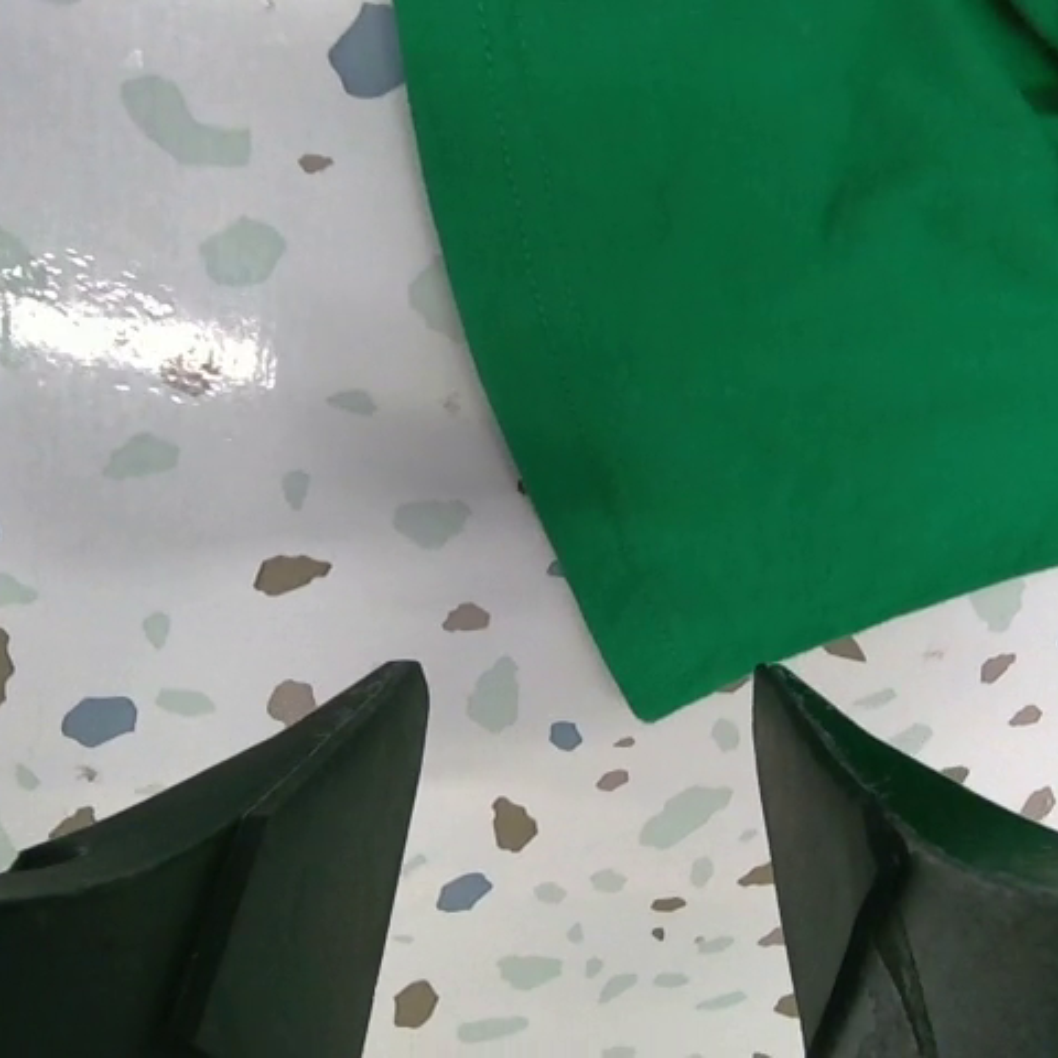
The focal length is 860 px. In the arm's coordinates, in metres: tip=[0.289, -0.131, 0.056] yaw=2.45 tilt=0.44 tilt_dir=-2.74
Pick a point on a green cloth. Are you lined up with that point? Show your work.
Green cloth: pixel (876, 309)
Going straight down, the gripper lands at: (550, 559)
Gap right in the picture: about 0.069 m
Gap up in the picture: about 0.052 m
Picture right, in the arm's axes = (cos(yaw), sin(yaw)) = (cos(2.45), sin(2.45)) = (-0.770, 0.638)
Picture up, in the arm's axes = (-sin(yaw), cos(yaw)) = (-0.638, -0.770)
Move = gap right * picture right + gap up * picture up = 0.069 * (-0.770, 0.638) + 0.052 * (-0.638, -0.770) = (-0.086, 0.004) m
Goal = tip + move = (0.289, -0.131) + (-0.086, 0.004) = (0.203, -0.127) m
Length of the move = sqrt((-0.086)^2 + 0.004^2) = 0.086 m
Lined up (within 0.02 m)? 0.086 >= 0.02, so no
